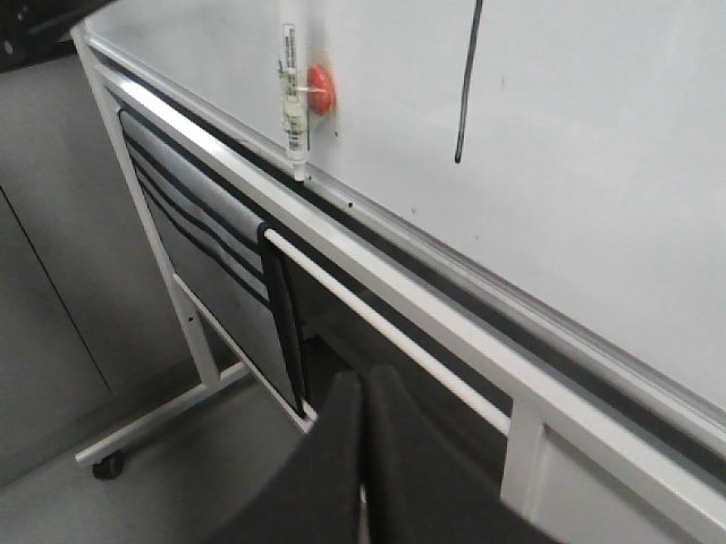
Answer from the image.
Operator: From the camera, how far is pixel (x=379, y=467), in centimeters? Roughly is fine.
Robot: Pixel (x=379, y=467) sits about 8 centimeters away.
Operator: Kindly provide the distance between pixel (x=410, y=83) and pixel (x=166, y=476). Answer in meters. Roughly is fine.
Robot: approx 1.16 meters
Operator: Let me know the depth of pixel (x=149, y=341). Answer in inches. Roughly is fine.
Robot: About 46 inches from the camera.
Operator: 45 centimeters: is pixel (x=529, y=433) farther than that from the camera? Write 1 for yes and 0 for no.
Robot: 0
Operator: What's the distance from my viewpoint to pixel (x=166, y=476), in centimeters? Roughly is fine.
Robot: Looks like 119 centimeters.
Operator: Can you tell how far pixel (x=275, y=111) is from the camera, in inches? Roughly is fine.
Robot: 16 inches.
